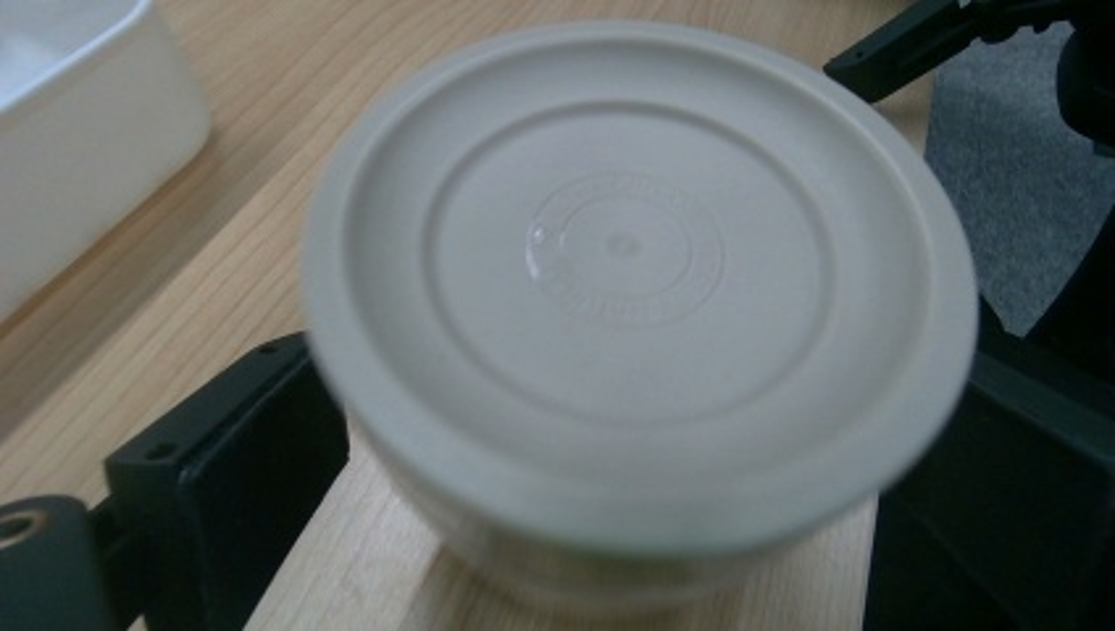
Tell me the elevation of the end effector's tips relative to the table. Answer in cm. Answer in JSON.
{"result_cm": 3.9}
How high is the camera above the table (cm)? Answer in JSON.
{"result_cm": 13.9}
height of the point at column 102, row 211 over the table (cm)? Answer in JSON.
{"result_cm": 1.5}
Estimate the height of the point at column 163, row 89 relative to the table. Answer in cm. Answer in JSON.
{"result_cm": 3.3}
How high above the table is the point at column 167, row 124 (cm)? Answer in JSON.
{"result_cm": 2.4}
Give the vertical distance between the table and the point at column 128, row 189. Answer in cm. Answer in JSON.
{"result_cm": 1.5}
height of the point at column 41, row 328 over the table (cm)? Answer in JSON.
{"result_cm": 0.0}
